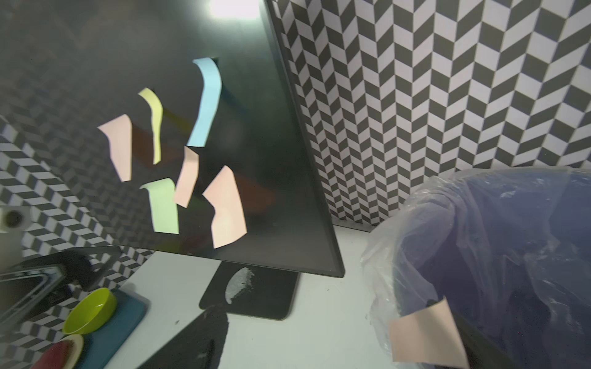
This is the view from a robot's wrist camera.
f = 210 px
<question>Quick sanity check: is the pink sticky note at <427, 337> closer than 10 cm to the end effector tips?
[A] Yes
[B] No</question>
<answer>A</answer>
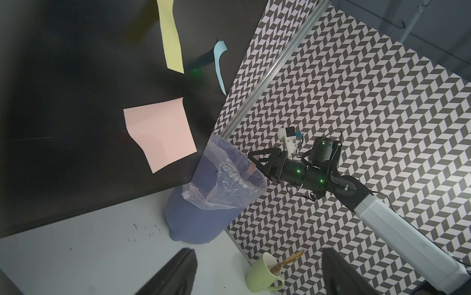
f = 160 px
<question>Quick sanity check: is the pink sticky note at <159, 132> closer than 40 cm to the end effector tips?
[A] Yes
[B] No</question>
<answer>A</answer>
